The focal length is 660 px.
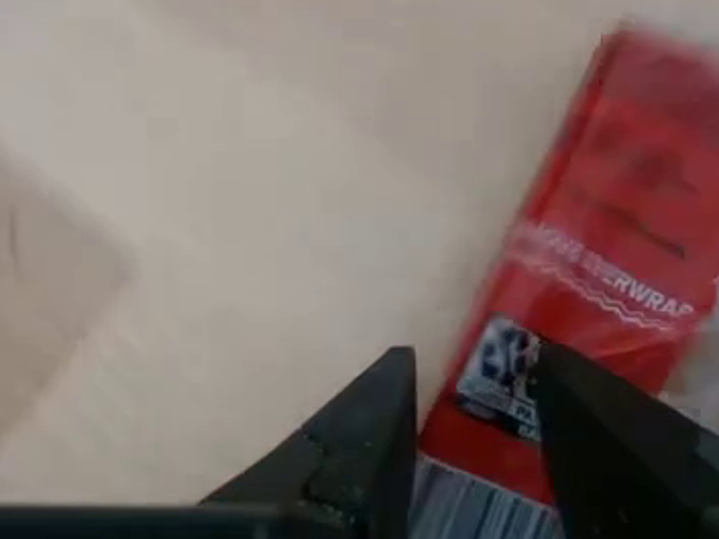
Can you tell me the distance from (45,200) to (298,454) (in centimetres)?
9.8

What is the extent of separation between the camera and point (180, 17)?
5.75 inches

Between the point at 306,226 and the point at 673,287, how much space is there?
6.9 centimetres

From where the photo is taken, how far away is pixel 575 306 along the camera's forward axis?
0.354 feet

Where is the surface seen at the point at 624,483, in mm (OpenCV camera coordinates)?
(29, 24, 71)

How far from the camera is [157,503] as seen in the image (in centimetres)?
12.4

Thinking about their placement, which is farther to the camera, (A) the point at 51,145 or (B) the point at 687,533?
(A) the point at 51,145

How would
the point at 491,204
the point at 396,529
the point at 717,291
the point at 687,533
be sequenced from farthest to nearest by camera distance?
the point at 491,204 > the point at 717,291 > the point at 396,529 > the point at 687,533

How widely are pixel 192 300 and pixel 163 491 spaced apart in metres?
0.036

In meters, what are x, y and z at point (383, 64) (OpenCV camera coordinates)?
(0.005, -0.043, 0.137)

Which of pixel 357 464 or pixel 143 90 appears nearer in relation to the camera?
pixel 357 464

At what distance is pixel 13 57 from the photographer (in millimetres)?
149

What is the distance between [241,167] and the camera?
5.37 inches

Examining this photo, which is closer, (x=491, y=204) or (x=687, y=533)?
(x=687, y=533)

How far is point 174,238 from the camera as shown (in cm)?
13.5

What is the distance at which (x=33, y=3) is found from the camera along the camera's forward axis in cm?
15.2

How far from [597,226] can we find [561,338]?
2.0 cm

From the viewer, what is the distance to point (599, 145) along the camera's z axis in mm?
111

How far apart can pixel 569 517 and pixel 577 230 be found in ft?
0.152

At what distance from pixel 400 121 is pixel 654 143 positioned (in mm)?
50

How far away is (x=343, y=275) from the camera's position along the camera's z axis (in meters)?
0.129

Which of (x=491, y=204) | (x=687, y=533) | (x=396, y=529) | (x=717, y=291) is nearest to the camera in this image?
(x=687, y=533)

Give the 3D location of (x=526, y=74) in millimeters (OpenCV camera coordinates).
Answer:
(35, -40, 133)
